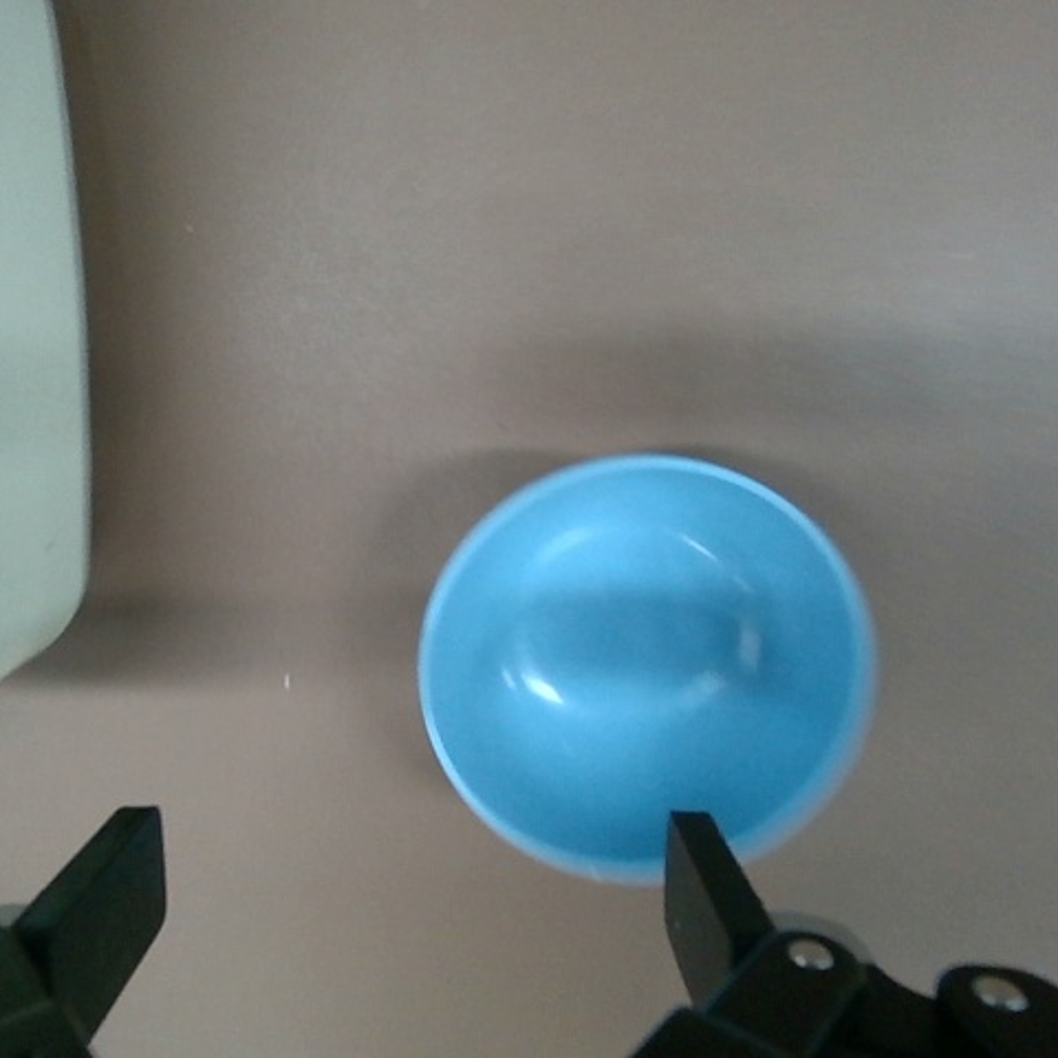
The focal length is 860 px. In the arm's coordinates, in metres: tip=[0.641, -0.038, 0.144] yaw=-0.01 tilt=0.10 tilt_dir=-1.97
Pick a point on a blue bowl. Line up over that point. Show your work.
Blue bowl: pixel (646, 662)
Going straight down, the gripper lands at: (447, 674)
Error right in the image ≈ 0.067 m
Error up in the image ≈ -0.005 m
Image right, in the arm's axes = (cos(yaw), sin(yaw)) = (cos(-0.01), sin(-0.01)) = (1.000, -0.010)
Image up, in the arm's axes = (-sin(yaw), cos(yaw)) = (0.010, 1.000)
Move = error right × image right + error up × image up = 0.067 × (1.000, -0.010) + (-0.005) × (0.010, 1.000) = (0.067, -0.006) m
Goal = tip + move = (0.641, -0.038) + (0.067, -0.006) = (0.708, -0.044) m
Length of the move = √(0.067² + (-0.006)²) = 0.067 m
Lined up before the move (within 0.02 m)? 0.067 ≥ 0.02, so no
